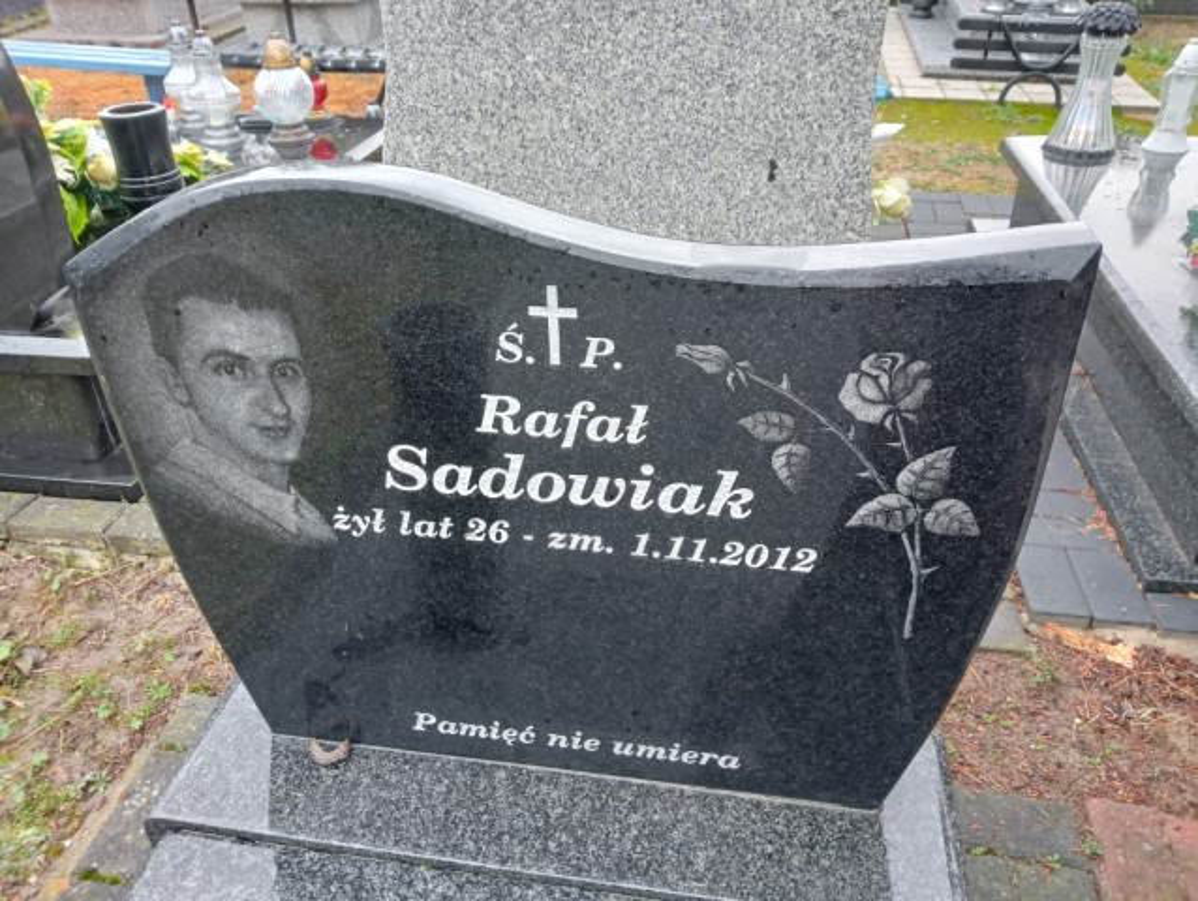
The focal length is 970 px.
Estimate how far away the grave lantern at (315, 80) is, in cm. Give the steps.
Edge pixels: (308, 51), (323, 118)
True span ≈ 23.8 cm
Apparent span = sqrt((323 - 308)^2 + (118 - 51)^2) = 69 px
Distance from the camera = focal length * true span / apparent span = 970 * 23.8 / 69 = 334.6 cm
